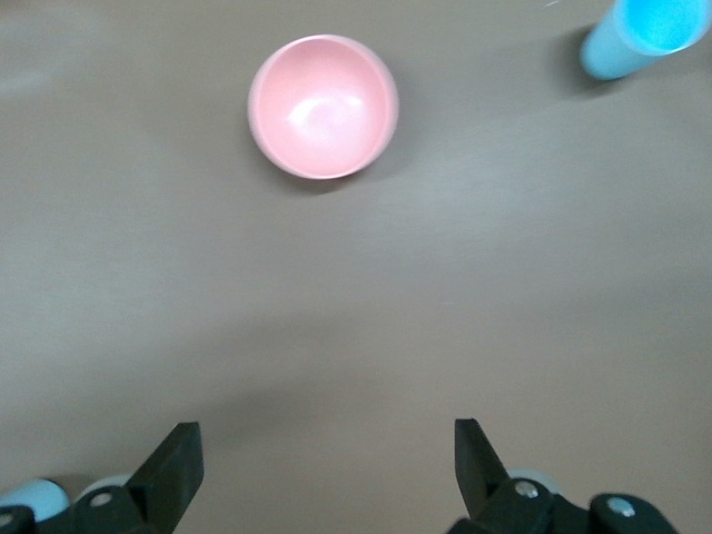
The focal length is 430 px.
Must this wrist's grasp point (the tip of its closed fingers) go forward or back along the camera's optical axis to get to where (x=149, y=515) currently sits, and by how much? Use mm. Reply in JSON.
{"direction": "back", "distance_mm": 53}

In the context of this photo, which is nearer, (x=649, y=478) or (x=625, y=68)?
(x=625, y=68)

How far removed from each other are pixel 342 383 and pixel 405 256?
0.501 ft

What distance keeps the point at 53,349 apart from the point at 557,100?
60.7 cm

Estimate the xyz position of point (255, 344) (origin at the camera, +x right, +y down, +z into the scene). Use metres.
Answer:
(-0.111, 0.081, 0.464)

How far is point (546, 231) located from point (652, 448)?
0.266 metres

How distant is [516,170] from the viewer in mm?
459

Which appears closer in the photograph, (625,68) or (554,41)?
(625,68)

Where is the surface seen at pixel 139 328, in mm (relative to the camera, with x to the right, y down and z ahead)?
(-237, 65, 463)

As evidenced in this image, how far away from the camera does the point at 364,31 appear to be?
1.491ft

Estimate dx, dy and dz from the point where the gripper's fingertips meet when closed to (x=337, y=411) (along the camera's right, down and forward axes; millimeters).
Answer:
(-12, 94, 302)

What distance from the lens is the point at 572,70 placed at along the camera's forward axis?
1.495 feet

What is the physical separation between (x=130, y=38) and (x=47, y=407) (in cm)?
41.0

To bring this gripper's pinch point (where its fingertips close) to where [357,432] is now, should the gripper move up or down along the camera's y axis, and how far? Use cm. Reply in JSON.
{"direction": "down", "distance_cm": 11.8}

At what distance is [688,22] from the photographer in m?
0.391

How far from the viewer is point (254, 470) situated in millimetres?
468

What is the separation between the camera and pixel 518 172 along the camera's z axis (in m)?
0.459

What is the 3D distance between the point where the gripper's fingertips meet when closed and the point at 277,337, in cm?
31.0

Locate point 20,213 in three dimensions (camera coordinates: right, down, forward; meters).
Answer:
(-0.365, -0.060, 0.460)

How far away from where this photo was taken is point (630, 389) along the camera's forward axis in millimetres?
465

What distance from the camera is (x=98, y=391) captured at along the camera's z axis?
465 mm

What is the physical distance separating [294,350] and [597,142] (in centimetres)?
39.5

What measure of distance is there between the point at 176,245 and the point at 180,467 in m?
0.369

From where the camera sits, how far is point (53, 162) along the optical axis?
458 mm
